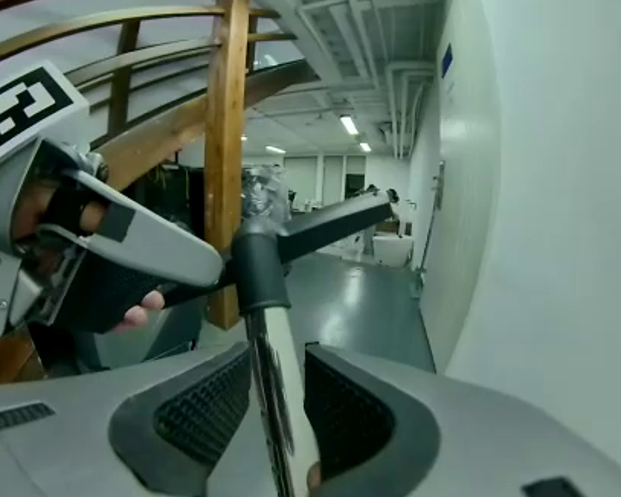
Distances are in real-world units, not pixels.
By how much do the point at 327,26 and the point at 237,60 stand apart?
1609mm

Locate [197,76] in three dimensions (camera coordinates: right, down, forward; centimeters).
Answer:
(-139.2, -220.7, 223.0)

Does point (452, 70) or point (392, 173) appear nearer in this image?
point (452, 70)

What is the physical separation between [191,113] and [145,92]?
1.550m

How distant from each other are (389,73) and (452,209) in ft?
6.381

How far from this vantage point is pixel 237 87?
1085 mm

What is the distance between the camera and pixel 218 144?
1.102 meters

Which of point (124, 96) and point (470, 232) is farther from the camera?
point (124, 96)

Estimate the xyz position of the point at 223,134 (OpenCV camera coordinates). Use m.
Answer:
(-0.459, -0.614, 1.081)

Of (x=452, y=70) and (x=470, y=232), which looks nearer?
(x=470, y=232)

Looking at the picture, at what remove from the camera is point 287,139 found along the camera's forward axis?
4101 millimetres

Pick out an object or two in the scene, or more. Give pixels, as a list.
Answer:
- wand (278, 420)

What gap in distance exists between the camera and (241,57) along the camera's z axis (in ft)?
3.458

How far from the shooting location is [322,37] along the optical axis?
1908 mm

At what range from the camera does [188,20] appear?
158.4cm

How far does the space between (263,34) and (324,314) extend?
7.483 feet

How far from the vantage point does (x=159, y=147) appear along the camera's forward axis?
2.850ft

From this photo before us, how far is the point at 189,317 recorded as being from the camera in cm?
105.2
